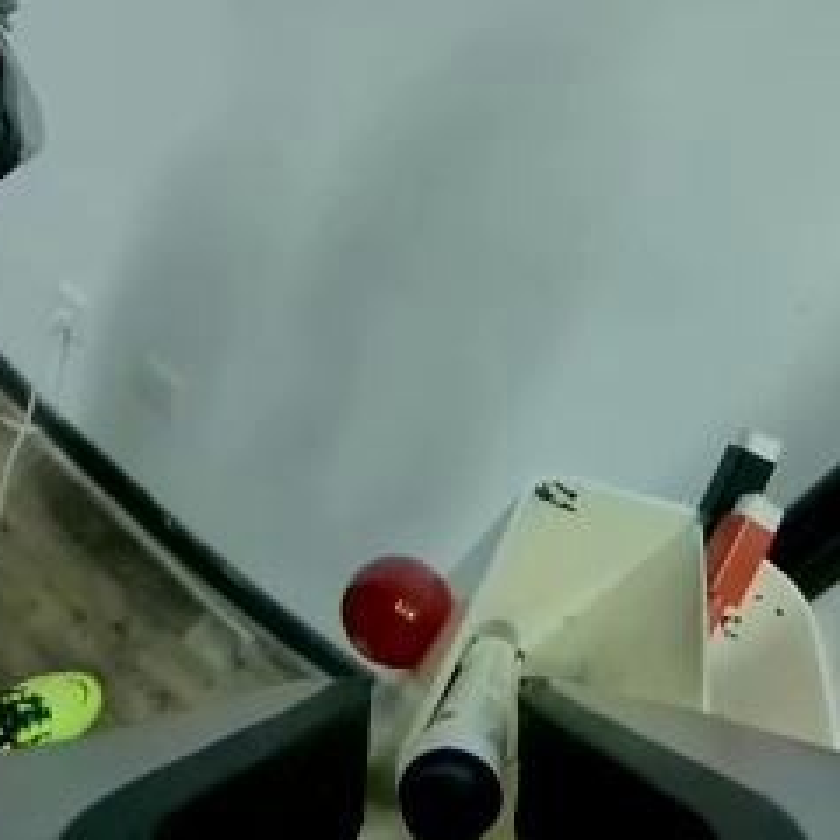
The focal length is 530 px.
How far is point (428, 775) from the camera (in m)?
0.089
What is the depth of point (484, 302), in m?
0.613
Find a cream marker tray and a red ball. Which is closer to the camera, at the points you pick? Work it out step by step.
Cream marker tray: pixel (645, 575), depth ≈ 16.3 cm
Red ball: pixel (397, 610), depth ≈ 13.4 cm
Comparison: 13.4 < 16.3
Closer: red ball
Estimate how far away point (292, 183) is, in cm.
62.8
